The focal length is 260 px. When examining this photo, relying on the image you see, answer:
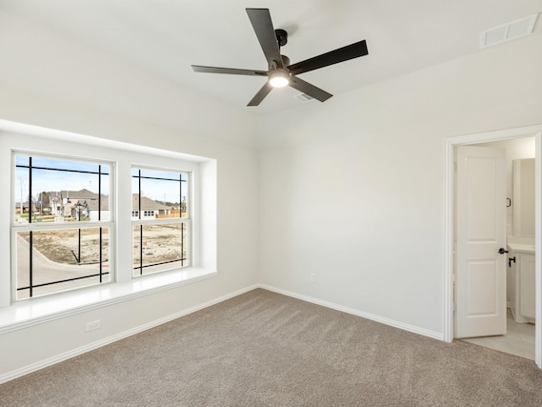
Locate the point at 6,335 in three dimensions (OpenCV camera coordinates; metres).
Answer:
(-2.20, 1.10, 2.22)

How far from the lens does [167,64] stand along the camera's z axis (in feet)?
8.47

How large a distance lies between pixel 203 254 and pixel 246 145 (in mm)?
1913

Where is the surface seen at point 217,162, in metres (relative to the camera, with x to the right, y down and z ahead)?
(-0.81, -0.62, 4.01)

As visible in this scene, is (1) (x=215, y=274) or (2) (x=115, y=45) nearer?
(2) (x=115, y=45)

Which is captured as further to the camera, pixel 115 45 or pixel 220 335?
pixel 220 335

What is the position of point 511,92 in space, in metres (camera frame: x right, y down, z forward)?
(2.17, -1.00, 2.32)

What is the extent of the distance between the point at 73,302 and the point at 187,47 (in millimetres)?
2741

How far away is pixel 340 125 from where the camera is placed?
342cm

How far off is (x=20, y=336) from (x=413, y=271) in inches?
154

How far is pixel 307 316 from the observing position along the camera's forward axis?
3.44 m

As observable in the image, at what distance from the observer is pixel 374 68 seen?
2.53 metres

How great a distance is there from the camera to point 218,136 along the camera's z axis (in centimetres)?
389

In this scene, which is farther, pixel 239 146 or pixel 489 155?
pixel 239 146

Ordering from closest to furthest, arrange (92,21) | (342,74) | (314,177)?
1. (92,21)
2. (342,74)
3. (314,177)

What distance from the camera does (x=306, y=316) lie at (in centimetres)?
344

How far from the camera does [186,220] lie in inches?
164

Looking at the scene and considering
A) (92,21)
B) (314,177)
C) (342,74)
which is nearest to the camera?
(92,21)

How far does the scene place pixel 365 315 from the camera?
3.40 meters

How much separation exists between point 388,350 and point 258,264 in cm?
252

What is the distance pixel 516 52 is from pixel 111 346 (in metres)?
4.61

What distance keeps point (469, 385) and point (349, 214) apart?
2068mm

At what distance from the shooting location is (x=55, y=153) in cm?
279
